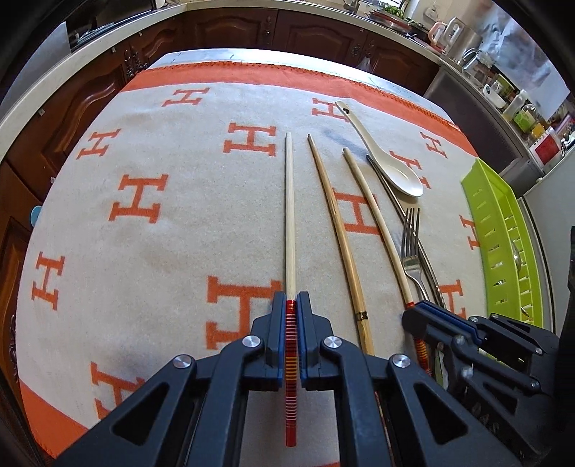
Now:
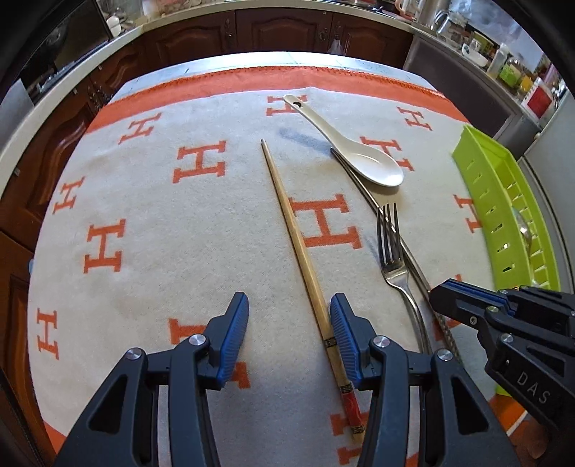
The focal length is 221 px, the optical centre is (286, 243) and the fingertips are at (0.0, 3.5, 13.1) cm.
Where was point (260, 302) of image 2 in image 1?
[303, 271]
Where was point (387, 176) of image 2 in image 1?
[412, 188]
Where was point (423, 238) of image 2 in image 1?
[434, 244]
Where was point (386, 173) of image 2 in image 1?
[411, 185]
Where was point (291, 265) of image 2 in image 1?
[332, 244]
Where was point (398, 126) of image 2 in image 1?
[421, 149]
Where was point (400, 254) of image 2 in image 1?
[416, 252]
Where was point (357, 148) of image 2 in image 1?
[389, 160]
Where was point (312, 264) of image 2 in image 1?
[349, 246]
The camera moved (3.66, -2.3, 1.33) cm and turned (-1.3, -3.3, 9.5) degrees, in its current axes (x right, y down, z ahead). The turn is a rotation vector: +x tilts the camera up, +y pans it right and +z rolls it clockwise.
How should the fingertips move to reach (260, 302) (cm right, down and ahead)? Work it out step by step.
In image 1: (303, 271)
Lens distortion: small
With the camera's turn undone = (303, 271) rotated by (1.3, 3.3, -9.5) degrees = (320, 262)
Parallax in x = 320 − 260 = 60 px
Pixels from centre = 320 − 286 = 34 px
Depth = (focal length × move right − pixels from centre × move ahead) / parallax = (221 × 3.66 − 34 × 1.33) / 60 = (808.86 − 45.22) / 60 = 763.64 / 60 = 12.7 cm
Right of the camera = (x − centre x) × depth / focal length = (260 − 286) × 12.7 / 221 = -1.5 cm
Down from the camera = (y − centre y) × depth / focal length = (302 − 243) × 12.7 / 221 = 3.4 cm
Offset = (right, down, depth) − fingertips = (-1.5, 3.4, 12.7) − (0.0, 3.5, 13.1) = (-1.5, -0.1, -0.4) cm
Between the fingers? yes
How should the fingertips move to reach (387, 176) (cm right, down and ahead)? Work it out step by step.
In image 1: (412, 188)
Lens distortion: too large to triangulate
Estimated depth ≈ 16.5 cm
Right of the camera ≈ 8.5 cm
Down from the camera ≈ -5.6 cm
Offset = (right, down, depth) − fingertips = (8.5, -5.6, 16.5) − (0.0, 3.5, 13.1) = (8.5, -9.1, 3.4) cm
Between the fingers? no
